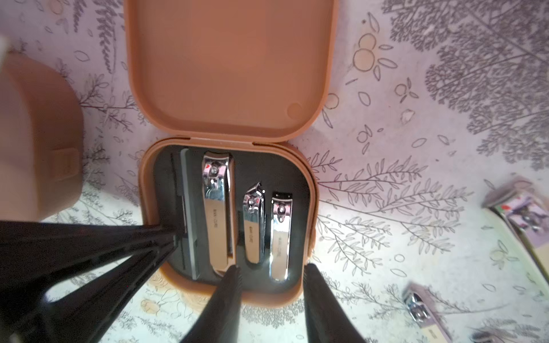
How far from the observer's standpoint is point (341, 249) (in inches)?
5.27

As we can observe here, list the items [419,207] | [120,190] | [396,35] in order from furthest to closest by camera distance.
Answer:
[120,190]
[419,207]
[396,35]

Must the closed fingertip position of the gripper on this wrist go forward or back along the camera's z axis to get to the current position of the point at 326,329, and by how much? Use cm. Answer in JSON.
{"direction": "back", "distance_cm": 3.5}

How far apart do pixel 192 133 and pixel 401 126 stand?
11.5cm

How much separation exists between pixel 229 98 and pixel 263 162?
0.125 ft

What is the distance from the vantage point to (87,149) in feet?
0.46

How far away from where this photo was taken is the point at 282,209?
0.386ft

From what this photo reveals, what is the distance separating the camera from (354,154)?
114 mm

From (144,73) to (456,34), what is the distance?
162 millimetres

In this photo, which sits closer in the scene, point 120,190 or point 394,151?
point 394,151

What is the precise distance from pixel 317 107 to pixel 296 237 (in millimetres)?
75

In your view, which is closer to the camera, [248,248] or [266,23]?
[266,23]

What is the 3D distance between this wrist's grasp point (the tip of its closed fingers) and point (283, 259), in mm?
34

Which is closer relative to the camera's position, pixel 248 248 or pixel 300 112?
pixel 300 112

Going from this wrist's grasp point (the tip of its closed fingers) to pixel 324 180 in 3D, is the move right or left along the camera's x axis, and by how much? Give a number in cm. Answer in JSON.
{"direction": "right", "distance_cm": 3.3}

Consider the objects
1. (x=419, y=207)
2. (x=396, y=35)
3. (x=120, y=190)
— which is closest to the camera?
(x=396, y=35)

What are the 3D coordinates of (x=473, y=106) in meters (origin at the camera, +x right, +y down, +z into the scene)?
(0.104, -0.030, 0.099)

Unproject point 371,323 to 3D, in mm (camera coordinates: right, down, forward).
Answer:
(77, 111, 148)

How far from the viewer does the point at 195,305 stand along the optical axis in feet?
0.56

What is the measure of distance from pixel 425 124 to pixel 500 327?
0.488 feet

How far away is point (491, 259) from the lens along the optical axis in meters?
0.12

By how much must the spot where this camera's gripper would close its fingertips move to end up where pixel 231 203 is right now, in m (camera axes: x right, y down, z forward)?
(-0.025, -0.031, 0.022)

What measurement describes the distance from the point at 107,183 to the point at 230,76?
12.5cm

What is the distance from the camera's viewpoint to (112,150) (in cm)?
13.8

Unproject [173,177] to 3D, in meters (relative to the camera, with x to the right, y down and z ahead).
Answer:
(-0.061, 0.005, 0.121)

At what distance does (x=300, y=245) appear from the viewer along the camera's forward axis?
0.407 feet

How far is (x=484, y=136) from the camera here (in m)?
0.10
